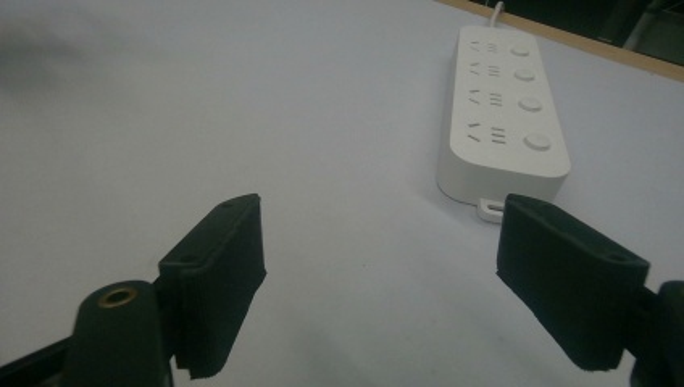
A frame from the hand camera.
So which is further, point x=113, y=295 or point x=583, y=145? Point x=583, y=145
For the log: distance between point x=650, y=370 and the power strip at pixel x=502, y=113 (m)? 0.188 m
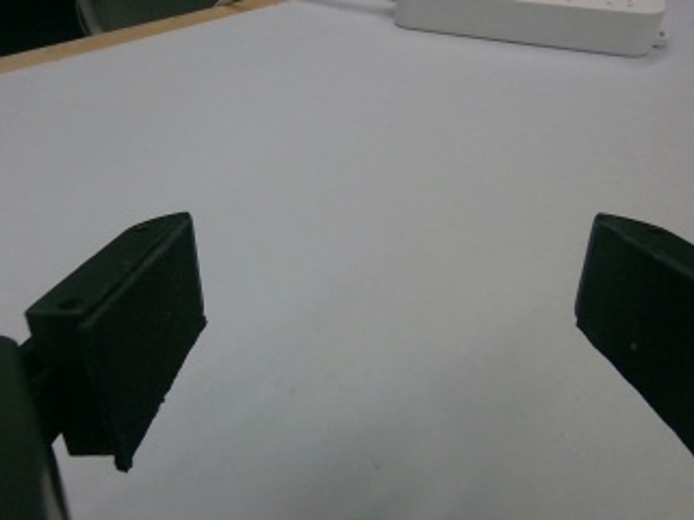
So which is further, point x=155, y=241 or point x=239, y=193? Point x=239, y=193
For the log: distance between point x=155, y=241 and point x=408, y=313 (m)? 0.119 m
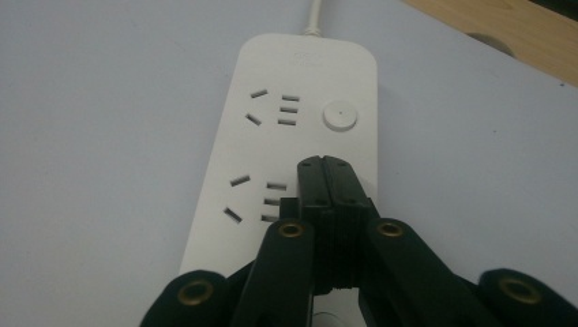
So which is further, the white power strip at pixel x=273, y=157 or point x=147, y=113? Point x=147, y=113
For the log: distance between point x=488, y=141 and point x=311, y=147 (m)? 0.110 m
